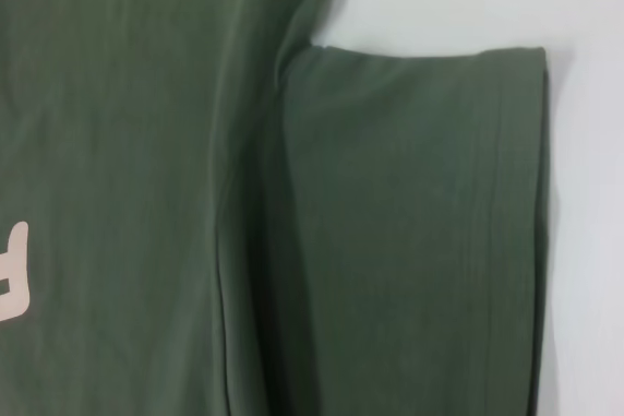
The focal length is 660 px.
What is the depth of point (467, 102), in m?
0.229
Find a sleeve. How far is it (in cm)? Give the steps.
Position in the image: (404, 242)
Opposite edges: (265, 280), (542, 283)
Size in the image = √((542 − 265)² + (283 − 280)²) = 277 px
Real size ≈ 9.8 cm
Depth = focal length × real size / size in the image = 660 × 9.8 / 277 = 23.4 cm
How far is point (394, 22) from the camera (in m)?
0.253
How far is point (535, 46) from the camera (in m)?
0.224
